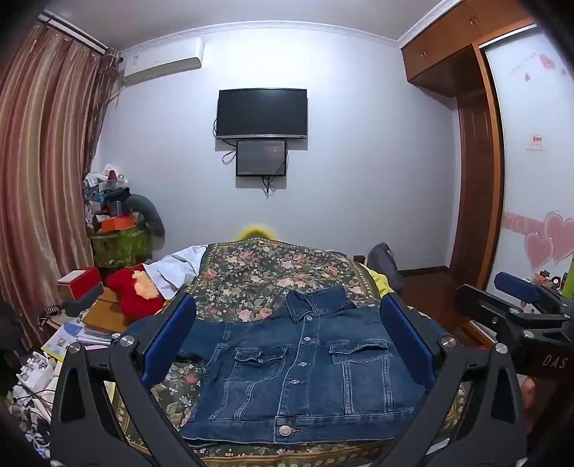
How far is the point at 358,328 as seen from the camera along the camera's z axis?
1.670ft

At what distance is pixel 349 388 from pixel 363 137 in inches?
75.31

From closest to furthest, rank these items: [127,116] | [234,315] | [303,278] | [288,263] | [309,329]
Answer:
[309,329], [234,315], [303,278], [288,263], [127,116]

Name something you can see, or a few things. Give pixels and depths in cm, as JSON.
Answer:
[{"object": "red plush toy", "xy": [133, 291], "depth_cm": 62.3}, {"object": "flowered bedspread", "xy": [258, 273], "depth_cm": 93.1}, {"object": "white cloth", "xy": [176, 266], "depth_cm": 87.5}]

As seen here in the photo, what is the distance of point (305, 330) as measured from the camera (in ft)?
1.751

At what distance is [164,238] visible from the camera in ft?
5.883

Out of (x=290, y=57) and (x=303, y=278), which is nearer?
(x=303, y=278)

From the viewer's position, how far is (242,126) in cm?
159.6

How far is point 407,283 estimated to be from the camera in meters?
1.904

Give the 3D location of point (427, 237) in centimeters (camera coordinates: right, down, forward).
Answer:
(147.1, 6.1, 199.5)

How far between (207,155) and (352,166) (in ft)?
4.041

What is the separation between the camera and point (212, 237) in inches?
72.28

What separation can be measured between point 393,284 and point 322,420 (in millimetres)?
1692

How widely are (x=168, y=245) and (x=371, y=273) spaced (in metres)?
1.730

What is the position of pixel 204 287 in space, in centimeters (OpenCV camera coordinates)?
(-31.6, 21.2, 78.0)

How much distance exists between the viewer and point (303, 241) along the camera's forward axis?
74.90 inches

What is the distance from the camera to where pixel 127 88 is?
143.5 cm

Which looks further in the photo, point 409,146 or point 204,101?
point 409,146
